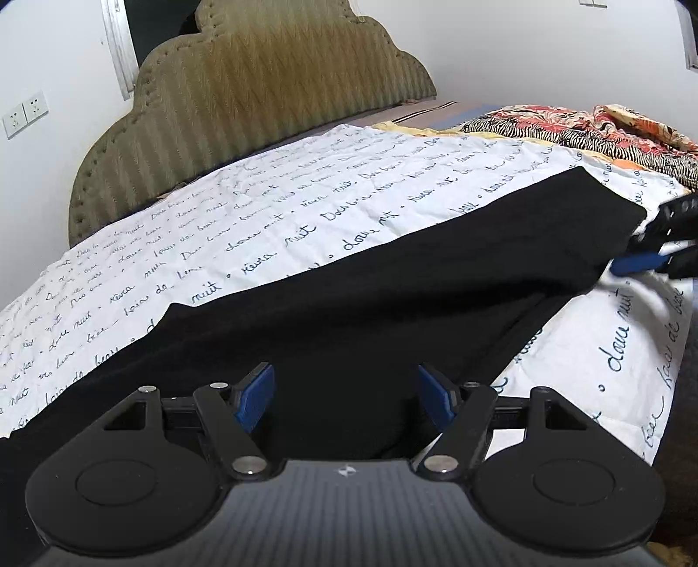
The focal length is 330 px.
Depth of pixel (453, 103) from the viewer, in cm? 144.4 cm.
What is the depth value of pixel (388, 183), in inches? 17.8 in.
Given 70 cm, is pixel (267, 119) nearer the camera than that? No.
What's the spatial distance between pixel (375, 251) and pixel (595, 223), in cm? 24.7 cm.
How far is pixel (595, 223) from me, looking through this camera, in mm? 273 mm.
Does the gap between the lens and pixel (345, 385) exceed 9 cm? Yes.
